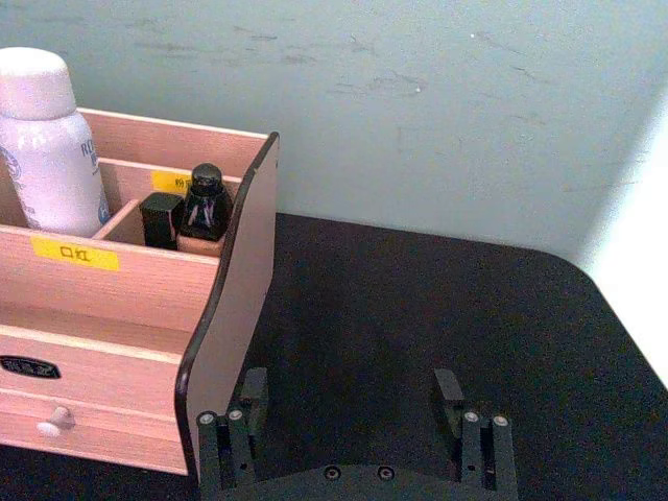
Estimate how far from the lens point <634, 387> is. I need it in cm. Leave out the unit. 33.0
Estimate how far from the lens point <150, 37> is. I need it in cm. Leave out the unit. 38.5
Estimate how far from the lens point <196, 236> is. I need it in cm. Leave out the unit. 23.9
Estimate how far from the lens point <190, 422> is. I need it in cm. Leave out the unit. 19.2
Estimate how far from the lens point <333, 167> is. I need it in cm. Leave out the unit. 44.8
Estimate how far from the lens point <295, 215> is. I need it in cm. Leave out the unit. 48.0
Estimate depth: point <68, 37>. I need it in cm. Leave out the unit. 39.2
